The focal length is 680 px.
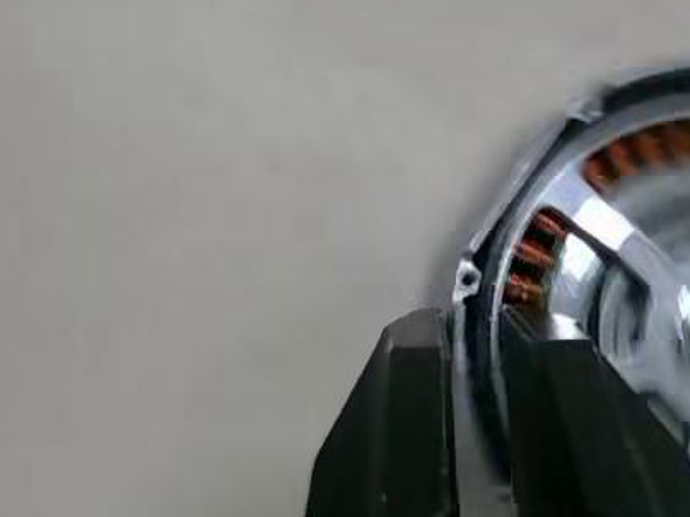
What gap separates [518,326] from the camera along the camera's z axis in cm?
9.2

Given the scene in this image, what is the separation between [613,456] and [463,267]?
0.187 feet

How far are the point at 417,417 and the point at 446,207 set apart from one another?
6.2cm

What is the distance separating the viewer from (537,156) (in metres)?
0.12

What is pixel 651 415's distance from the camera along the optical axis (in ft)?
0.24

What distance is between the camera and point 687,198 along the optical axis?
0.12 meters

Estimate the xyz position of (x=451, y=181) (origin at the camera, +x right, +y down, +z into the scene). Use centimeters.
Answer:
(2.0, -1.5, 12.6)

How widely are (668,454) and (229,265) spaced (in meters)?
0.08

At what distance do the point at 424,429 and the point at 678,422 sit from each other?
6.8cm

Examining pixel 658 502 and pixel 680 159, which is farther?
pixel 680 159

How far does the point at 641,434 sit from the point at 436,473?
0.02m

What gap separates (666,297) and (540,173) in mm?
32

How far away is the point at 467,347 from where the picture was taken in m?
0.11

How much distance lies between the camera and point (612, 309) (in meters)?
0.12

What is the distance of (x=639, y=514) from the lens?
58mm

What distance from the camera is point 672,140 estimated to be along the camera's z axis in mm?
119

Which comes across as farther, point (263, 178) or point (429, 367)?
point (263, 178)

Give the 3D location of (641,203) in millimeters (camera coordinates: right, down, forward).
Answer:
(55, -10, 120)

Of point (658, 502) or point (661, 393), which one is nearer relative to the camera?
point (658, 502)

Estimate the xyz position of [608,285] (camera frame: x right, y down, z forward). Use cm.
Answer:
(4.7, 0.5, 11.6)

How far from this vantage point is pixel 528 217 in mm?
117
